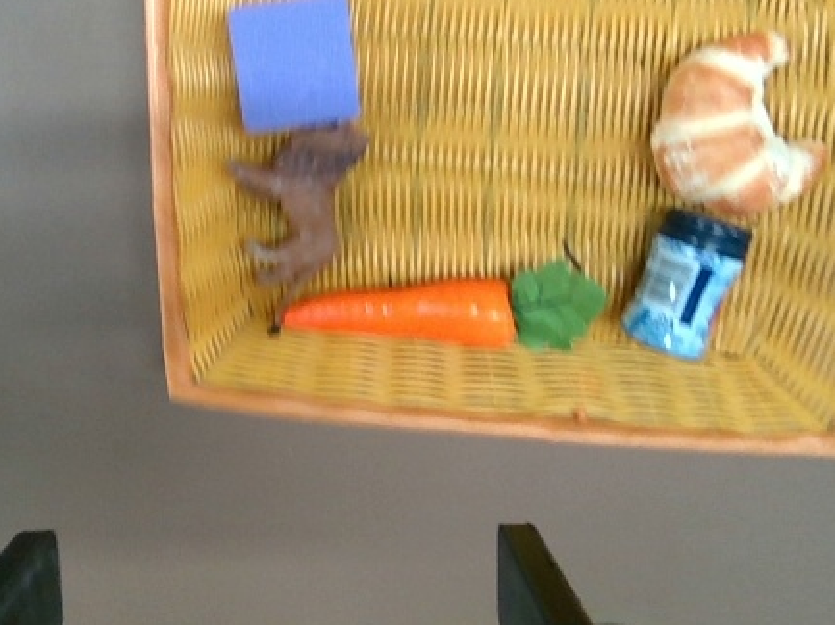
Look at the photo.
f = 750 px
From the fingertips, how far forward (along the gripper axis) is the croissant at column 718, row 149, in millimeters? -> 230 mm along the approach axis.
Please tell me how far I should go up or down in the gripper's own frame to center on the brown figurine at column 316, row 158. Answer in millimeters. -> Move the gripper 90 mm up.
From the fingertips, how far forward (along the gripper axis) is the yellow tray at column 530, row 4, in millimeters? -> 270 mm along the approach axis.
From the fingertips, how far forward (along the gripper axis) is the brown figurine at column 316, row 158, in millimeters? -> 261 mm along the approach axis.
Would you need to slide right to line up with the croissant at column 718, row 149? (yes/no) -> yes
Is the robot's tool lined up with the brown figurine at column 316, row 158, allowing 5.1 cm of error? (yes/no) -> no
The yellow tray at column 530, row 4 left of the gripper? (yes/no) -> no
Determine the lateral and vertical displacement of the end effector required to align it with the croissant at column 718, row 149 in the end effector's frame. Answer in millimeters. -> The gripper should go 213 mm right and 94 mm up.
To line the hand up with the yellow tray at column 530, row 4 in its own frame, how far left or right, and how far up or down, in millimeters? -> Shift 124 mm right and 175 mm up.
